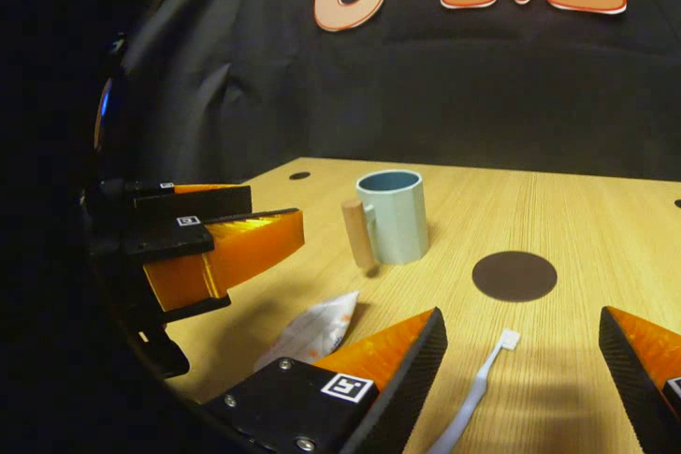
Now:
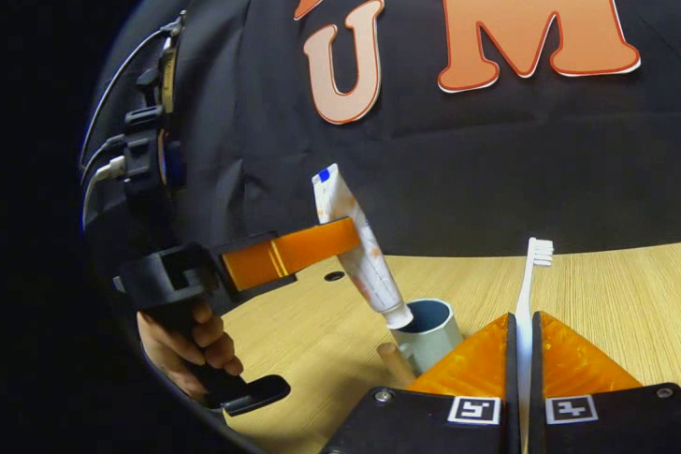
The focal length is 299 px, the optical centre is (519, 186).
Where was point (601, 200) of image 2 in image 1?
[567, 122]
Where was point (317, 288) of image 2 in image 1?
[281, 187]
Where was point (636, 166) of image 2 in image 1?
[605, 96]
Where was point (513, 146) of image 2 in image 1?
[496, 62]
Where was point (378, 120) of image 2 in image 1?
[374, 28]
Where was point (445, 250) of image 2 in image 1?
[412, 158]
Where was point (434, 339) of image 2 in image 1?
[399, 191]
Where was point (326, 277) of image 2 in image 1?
[291, 177]
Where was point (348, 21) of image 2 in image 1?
out of view
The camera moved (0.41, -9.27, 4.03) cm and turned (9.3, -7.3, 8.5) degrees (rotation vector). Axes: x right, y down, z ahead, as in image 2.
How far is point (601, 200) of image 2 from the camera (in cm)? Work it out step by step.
In image 1: (567, 122)
Lens distortion: too large to triangulate
Depth ~ 51.4 cm
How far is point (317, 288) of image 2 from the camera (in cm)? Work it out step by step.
In image 1: (281, 187)
Lens distortion: too large to triangulate
Depth ~ 48.3 cm
